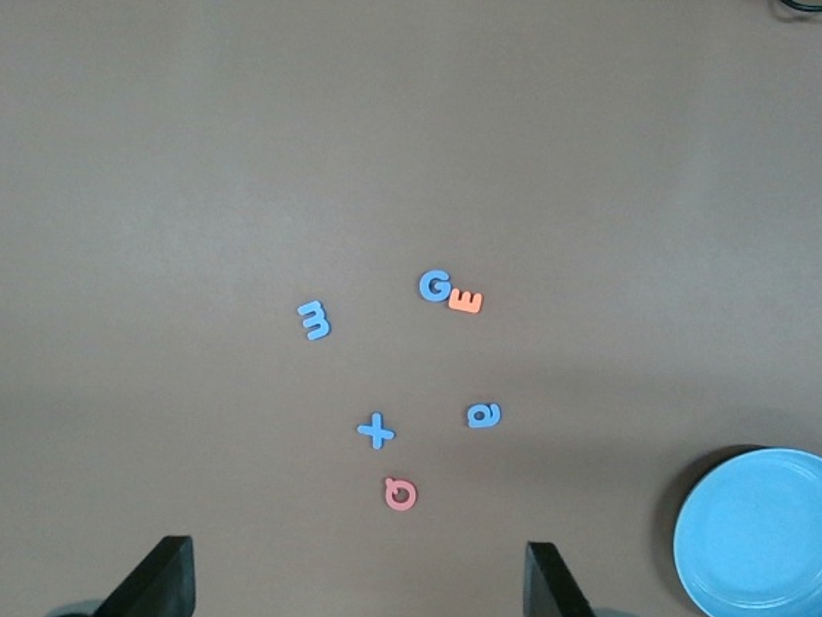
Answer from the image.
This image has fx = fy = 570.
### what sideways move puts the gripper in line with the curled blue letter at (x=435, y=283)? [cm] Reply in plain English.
Centering the tool tip on the curled blue letter at (x=435, y=283) calls for a sideways translation of 5.0 centimetres right.

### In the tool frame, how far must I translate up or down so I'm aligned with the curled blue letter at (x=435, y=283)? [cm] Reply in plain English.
In the gripper's frame, the vertical correction needed to align with the curled blue letter at (x=435, y=283) is 10.0 centimetres up.

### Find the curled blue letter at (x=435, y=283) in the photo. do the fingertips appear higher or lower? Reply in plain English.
In the photo, the fingertips appear lower than the curled blue letter at (x=435, y=283).

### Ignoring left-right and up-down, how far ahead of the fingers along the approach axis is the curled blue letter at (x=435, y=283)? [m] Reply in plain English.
In the gripper's forward direction, the gap from the tips to the curled blue letter at (x=435, y=283) measures 0.426 metres.

